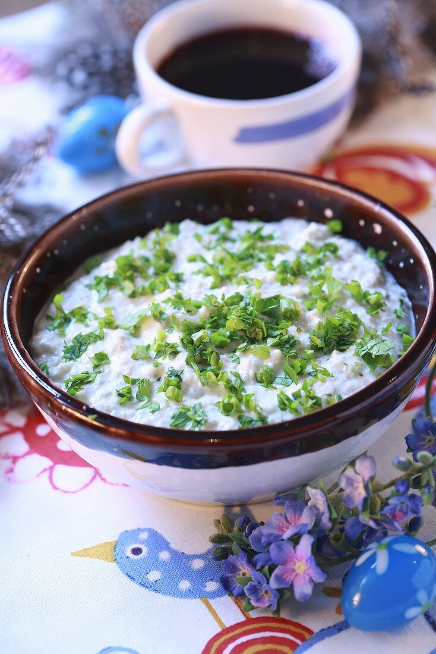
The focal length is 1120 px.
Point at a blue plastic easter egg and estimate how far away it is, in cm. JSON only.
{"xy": [91, 134], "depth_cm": 44.4}
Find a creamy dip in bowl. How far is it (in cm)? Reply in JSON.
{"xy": [224, 325], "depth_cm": 34.7}
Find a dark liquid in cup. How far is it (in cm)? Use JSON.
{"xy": [247, 64], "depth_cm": 46.4}
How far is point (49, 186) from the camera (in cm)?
45.4
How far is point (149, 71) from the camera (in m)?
0.439
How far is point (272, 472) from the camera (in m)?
0.315
